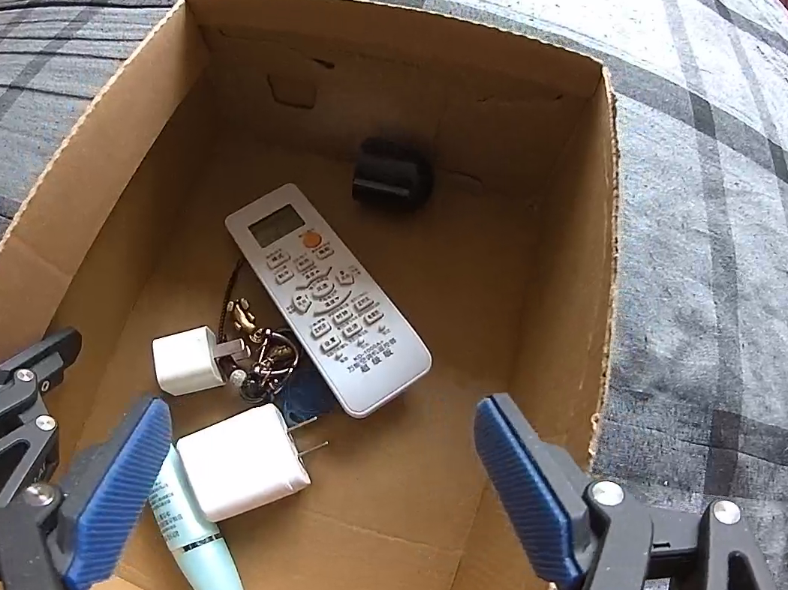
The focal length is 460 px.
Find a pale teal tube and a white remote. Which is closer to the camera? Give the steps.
Pale teal tube: at (193, 537), depth ≈ 17.8 cm
White remote: at (365, 348), depth ≈ 21.1 cm
Comparison: 17.8 < 21.1
Closer to the camera: pale teal tube
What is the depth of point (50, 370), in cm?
16.2
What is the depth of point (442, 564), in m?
0.188
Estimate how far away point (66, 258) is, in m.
0.177
